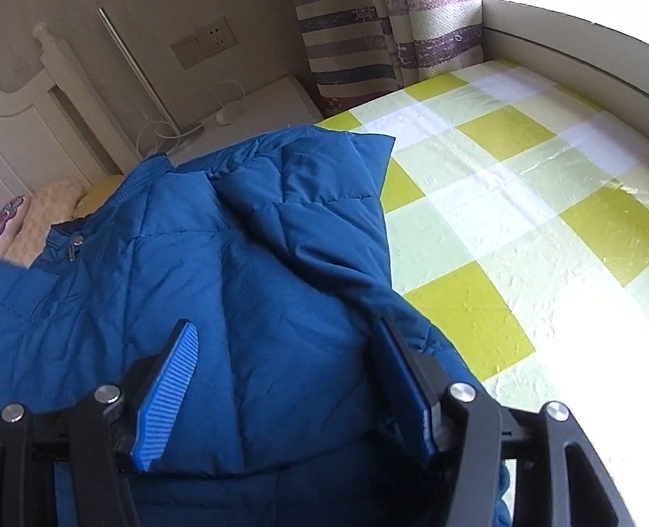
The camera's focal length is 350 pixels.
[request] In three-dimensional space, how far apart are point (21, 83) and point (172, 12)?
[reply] 54.8 cm
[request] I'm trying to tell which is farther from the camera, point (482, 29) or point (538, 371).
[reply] point (482, 29)
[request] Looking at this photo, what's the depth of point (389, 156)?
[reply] 22.6 cm
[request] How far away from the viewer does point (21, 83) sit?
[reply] 65.9 cm
